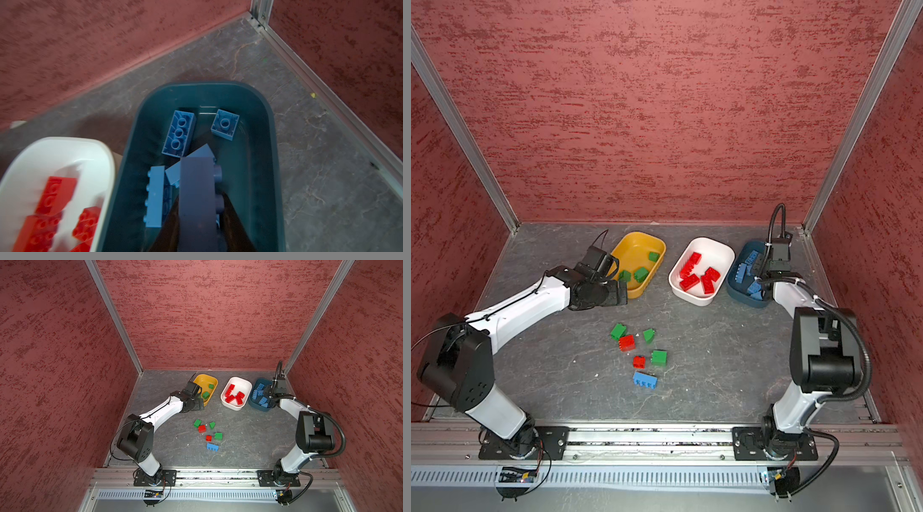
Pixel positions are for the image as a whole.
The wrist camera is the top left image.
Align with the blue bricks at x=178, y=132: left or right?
left
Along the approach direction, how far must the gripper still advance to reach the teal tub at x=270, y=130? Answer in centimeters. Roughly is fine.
6 cm
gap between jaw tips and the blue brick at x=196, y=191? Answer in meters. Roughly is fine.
0.02 m
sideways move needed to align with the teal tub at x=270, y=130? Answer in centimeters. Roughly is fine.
right: 7 cm
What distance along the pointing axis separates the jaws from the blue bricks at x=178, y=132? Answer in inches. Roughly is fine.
5 in
